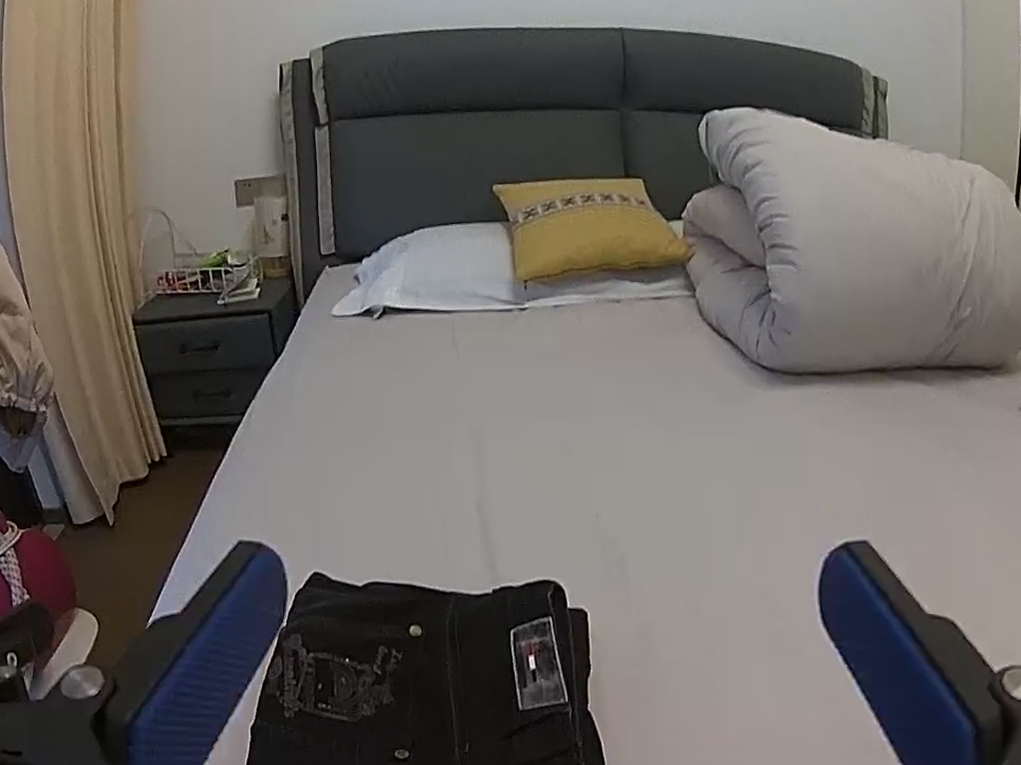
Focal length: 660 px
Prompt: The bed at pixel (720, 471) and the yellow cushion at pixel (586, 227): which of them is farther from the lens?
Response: The yellow cushion is farther.

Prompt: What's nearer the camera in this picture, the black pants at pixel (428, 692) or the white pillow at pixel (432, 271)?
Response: That's the black pants.

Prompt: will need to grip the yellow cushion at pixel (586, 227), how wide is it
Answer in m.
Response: My estimate is 0.358 m.

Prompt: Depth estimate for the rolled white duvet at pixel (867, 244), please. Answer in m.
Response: It's about 0.919 m away.

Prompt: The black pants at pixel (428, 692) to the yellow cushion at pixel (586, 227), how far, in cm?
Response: approx 115.4 cm

